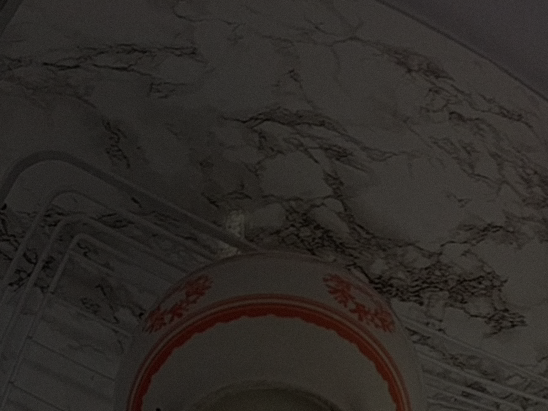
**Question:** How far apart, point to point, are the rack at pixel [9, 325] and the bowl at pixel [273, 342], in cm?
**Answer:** Approximately 21.2 cm.

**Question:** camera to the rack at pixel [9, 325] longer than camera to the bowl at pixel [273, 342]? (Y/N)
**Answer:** Y.

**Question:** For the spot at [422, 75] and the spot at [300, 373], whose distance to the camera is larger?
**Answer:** The spot at [422, 75].

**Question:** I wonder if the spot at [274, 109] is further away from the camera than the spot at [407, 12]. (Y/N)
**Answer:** N.

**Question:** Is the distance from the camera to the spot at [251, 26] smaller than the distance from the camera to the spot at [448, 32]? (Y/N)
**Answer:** Y.

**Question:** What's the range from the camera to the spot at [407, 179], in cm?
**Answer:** Approximately 36.1 cm.

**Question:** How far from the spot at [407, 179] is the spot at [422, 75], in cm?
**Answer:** Approximately 13.0 cm.

